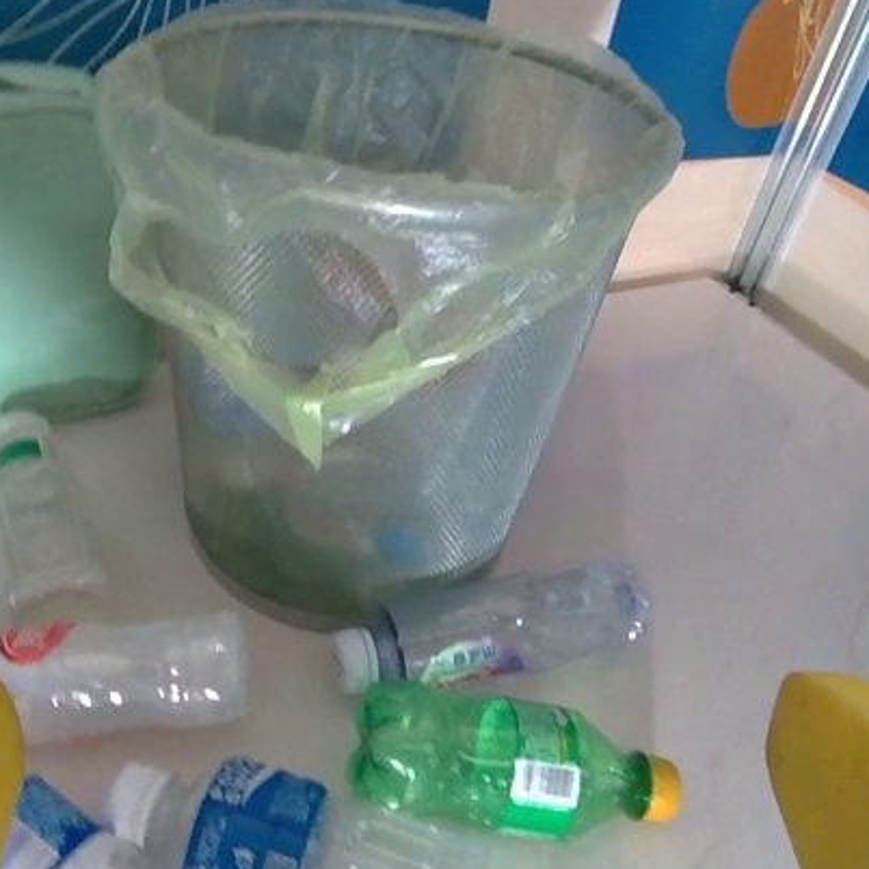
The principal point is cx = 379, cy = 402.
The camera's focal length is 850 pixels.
Q1. Estimate the camera-relative 3D coordinates of the blue label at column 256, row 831. Units: centimetres. Axes: x right, y down, z forward.
A1. (-4.9, 17.0, 33.6)

Q2. Using camera axes x right, y down, z forward, what displacement in centimetres would take the gripper's fingertips to the green bottle?
A2. (5.1, 12.7, 28.8)

